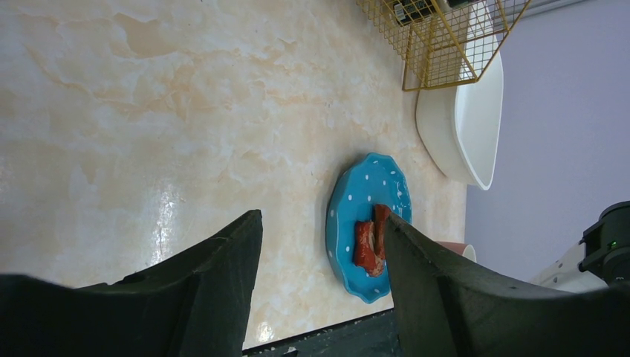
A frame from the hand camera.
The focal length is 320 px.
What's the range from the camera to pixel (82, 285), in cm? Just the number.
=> 20.1
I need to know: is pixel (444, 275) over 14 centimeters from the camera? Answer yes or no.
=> No
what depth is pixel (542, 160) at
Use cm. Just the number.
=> 77.4
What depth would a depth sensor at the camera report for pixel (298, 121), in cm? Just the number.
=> 35.0
